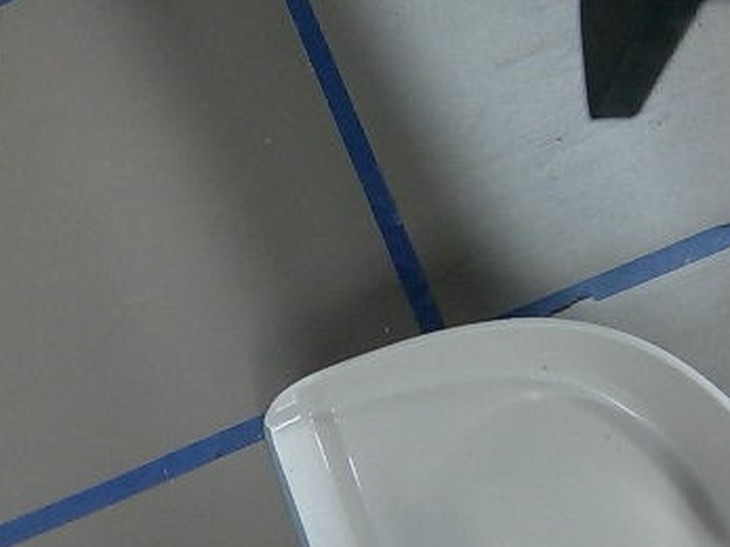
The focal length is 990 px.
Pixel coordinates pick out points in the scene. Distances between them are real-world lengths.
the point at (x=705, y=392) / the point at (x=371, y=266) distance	5.7 inches
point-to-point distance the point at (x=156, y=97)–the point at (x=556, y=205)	7.1 inches
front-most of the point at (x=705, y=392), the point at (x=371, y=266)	the point at (x=705, y=392)
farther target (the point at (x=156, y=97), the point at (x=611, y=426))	the point at (x=156, y=97)
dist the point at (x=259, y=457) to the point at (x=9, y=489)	4.2 inches
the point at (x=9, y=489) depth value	15.7 inches
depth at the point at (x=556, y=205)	15.7 inches
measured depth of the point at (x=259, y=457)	15.3 inches
